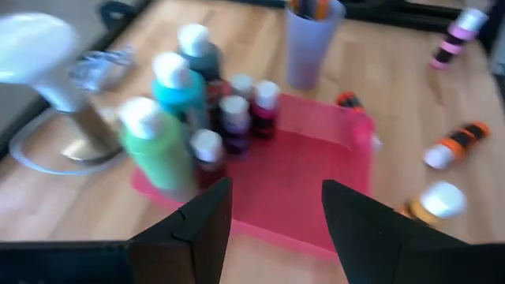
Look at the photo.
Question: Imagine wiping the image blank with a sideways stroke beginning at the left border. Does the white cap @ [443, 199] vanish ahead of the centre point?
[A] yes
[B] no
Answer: [B] no

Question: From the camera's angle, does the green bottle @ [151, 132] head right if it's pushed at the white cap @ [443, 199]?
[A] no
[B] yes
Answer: [B] yes

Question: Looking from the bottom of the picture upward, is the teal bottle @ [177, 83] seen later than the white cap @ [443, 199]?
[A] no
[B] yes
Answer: [B] yes

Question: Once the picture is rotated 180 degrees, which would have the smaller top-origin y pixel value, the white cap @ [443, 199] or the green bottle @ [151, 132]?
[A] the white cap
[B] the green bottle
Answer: [A] the white cap

